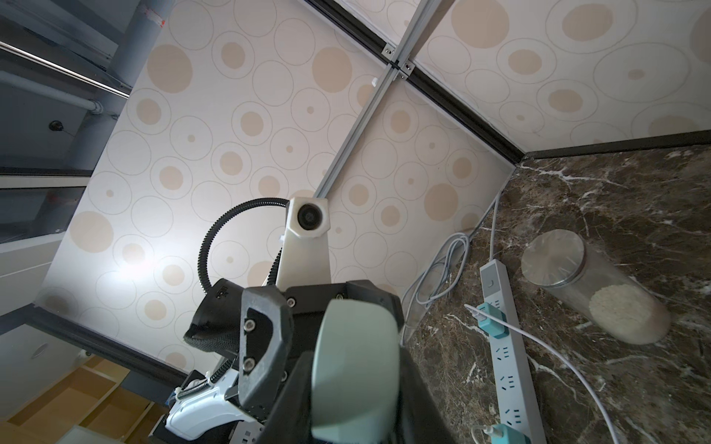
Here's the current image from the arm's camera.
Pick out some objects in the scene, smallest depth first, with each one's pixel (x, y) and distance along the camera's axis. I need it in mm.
clear glass jar: [559, 262], 275 mm
white power strip: [519, 410], 350 mm
teal power plug: [495, 329], 416 mm
white cable: [450, 247], 750 mm

